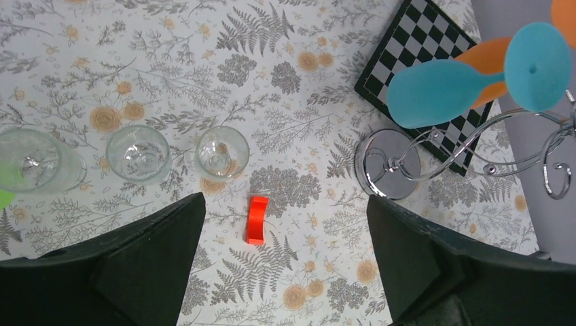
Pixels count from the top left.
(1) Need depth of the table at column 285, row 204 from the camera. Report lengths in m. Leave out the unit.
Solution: 0.507
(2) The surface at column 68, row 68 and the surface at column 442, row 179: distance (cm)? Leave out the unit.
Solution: 71.1
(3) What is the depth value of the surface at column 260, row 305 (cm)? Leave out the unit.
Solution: 47.1
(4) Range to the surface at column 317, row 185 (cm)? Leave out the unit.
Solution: 53.2
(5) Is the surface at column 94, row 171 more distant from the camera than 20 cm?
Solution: yep
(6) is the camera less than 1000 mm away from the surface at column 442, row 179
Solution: yep
